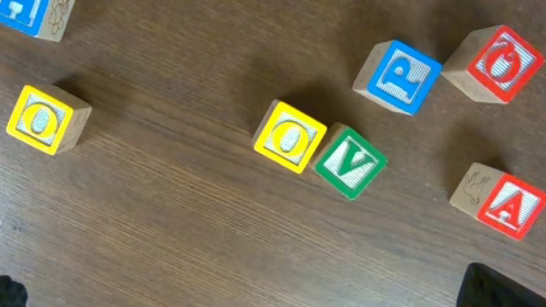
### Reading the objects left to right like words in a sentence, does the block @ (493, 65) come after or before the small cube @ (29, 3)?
After.

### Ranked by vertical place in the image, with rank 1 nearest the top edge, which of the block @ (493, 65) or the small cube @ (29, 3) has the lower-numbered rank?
The small cube.

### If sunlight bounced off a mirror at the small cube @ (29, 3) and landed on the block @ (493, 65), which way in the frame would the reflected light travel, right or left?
Right.

